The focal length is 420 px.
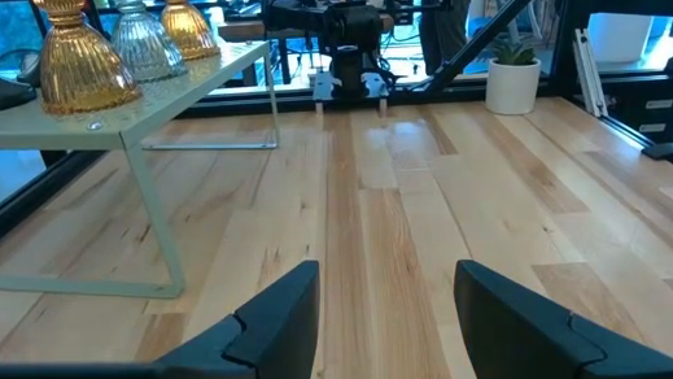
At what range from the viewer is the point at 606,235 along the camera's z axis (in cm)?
36.9

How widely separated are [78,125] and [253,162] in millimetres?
286

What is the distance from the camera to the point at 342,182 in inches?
19.58

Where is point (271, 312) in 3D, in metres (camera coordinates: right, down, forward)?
(-0.012, 0.022, 0.075)

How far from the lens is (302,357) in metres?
0.084

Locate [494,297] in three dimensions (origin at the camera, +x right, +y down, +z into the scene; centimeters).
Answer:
(3.1, 2.1, 8.1)

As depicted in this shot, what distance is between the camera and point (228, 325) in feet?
0.230

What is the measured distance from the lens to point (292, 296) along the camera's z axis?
0.269 feet

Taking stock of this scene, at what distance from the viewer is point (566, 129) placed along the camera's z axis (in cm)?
60.1

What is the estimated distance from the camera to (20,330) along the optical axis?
0.318 metres

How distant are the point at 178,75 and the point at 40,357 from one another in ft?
0.837

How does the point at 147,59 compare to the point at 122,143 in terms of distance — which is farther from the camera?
the point at 147,59

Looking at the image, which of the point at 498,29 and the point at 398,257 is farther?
the point at 498,29

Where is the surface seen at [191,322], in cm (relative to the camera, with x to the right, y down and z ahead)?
(-10.8, 9.9, 31.2)

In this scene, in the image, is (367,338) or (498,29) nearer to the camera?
(367,338)

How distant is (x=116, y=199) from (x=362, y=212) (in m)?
0.292

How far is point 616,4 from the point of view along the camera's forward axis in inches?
26.05

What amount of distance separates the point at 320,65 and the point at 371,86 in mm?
97

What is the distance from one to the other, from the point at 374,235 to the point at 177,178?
0.928 feet

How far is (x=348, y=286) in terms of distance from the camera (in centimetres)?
33.6

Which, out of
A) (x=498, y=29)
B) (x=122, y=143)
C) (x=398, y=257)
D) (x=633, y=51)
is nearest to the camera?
(x=122, y=143)

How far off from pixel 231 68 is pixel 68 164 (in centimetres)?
29.8

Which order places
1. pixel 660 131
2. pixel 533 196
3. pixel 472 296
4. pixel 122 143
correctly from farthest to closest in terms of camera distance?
pixel 660 131 > pixel 533 196 > pixel 122 143 > pixel 472 296
